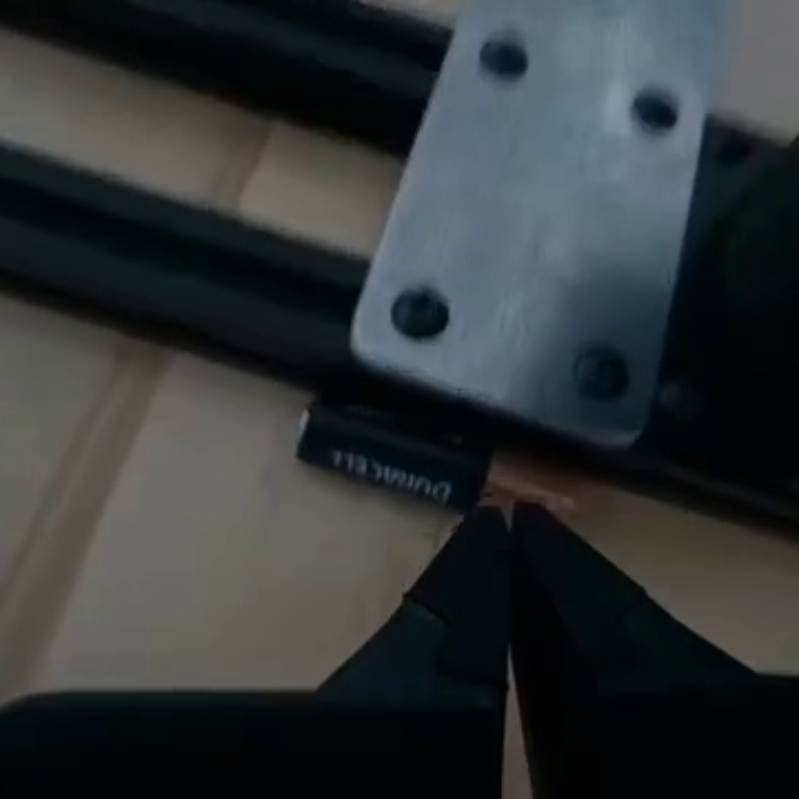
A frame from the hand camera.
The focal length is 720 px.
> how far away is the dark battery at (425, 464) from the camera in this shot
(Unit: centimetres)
12.1 cm
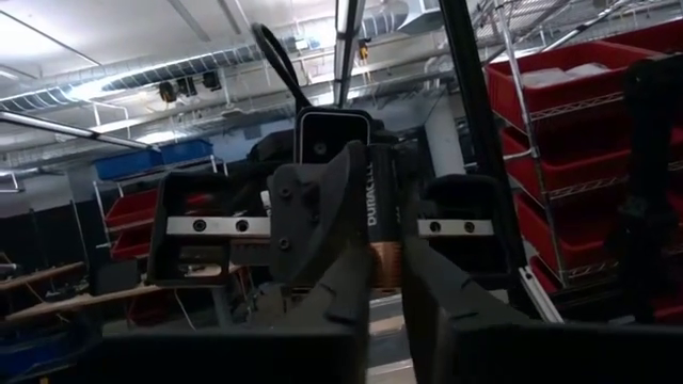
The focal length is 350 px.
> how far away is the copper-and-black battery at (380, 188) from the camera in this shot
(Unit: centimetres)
10.7 cm
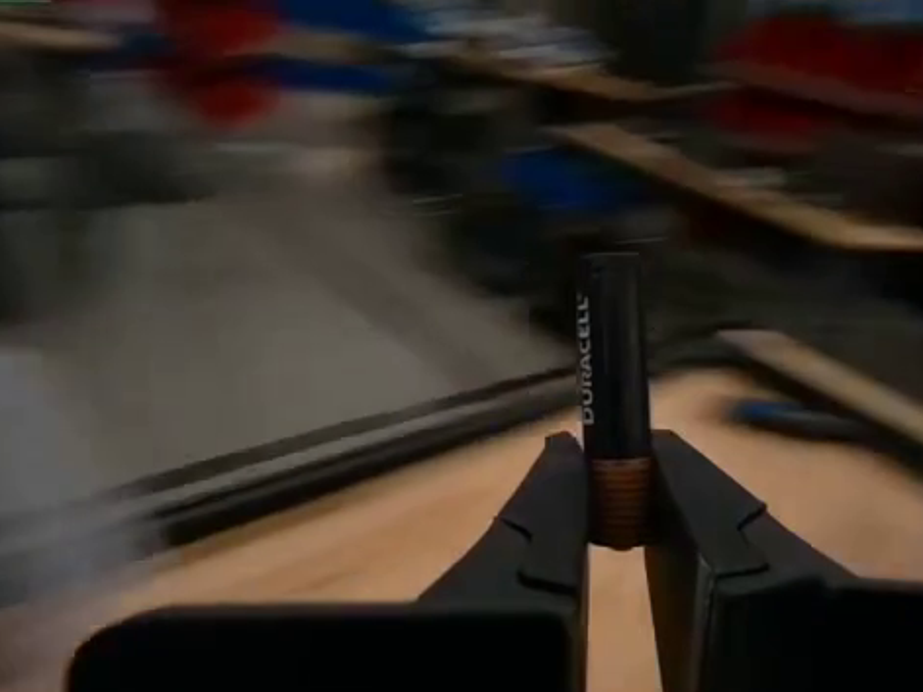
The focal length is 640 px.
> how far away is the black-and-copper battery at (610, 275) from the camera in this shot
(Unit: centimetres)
9.7 cm
